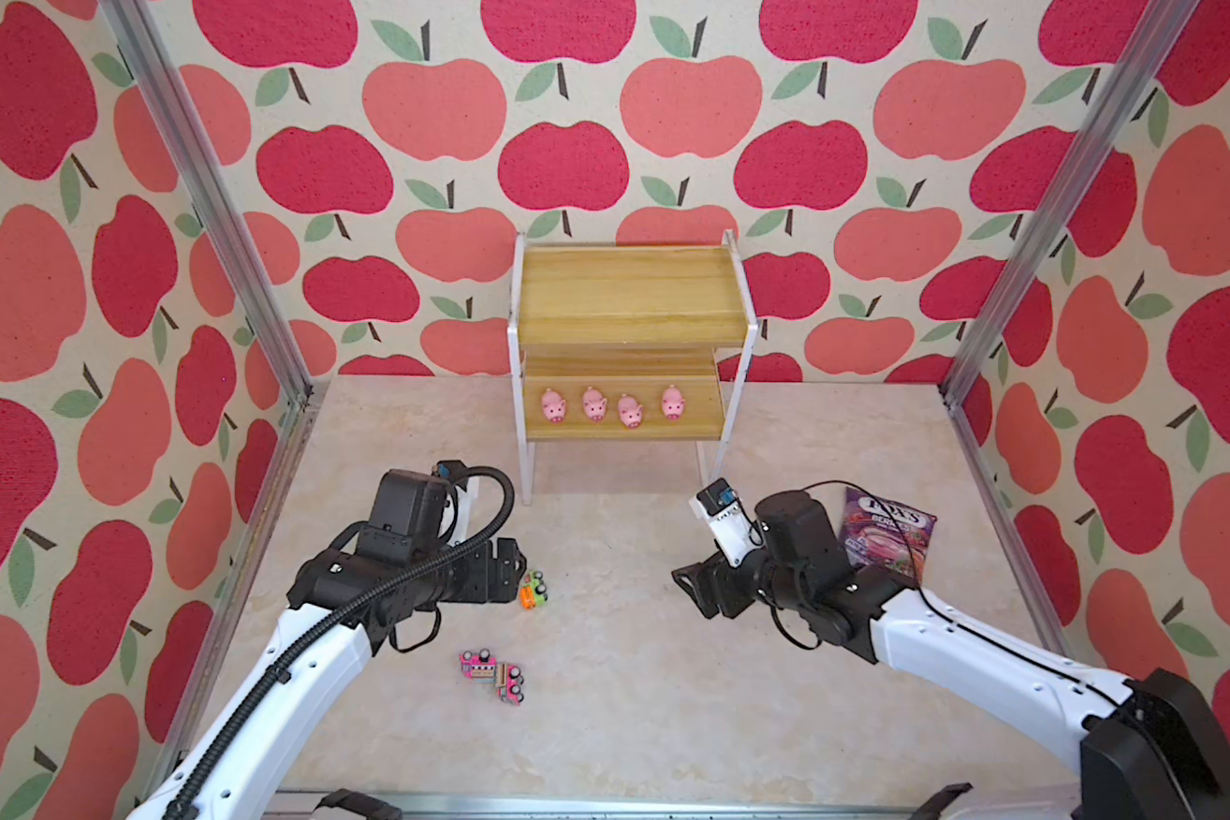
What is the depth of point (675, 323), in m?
0.85
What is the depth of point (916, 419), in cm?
118.8
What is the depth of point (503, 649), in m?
0.92
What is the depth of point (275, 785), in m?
0.46
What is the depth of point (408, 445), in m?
1.16
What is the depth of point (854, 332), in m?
1.19
